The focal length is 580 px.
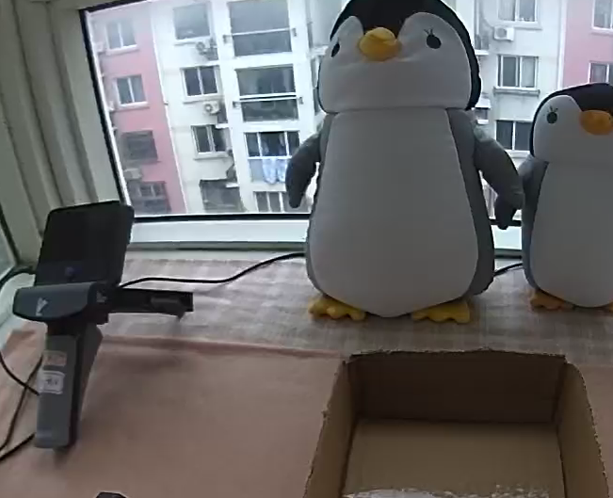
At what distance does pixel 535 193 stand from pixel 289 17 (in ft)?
1.04

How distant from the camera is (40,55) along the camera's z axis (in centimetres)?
58.7

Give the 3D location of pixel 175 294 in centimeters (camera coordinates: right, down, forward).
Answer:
(-12.0, 3.9, 51.7)

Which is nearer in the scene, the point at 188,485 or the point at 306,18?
the point at 188,485

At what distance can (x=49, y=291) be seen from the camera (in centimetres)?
45.2

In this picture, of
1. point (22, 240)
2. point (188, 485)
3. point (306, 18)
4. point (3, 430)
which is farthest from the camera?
point (22, 240)

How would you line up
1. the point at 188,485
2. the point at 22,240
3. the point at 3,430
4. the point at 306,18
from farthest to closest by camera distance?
the point at 22,240
the point at 306,18
the point at 3,430
the point at 188,485

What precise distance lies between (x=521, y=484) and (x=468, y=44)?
0.36 meters

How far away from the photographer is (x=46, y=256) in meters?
0.49

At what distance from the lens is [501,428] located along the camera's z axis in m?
0.39

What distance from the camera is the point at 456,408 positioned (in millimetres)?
400

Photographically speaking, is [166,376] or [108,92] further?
[108,92]

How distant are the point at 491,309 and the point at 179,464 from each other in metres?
0.32

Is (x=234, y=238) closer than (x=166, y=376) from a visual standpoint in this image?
No

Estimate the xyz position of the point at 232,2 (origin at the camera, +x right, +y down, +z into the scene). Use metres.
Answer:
(-0.088, -0.273, 0.593)

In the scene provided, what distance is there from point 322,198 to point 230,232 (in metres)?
0.20

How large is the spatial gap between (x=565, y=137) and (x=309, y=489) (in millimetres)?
352

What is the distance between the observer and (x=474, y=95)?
0.48 metres

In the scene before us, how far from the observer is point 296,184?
565mm

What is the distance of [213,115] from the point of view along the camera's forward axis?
0.67m

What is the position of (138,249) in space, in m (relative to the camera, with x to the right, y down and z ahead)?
(-0.216, -0.004, 0.722)

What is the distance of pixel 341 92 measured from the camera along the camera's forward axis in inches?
18.80

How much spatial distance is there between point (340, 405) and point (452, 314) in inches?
7.21
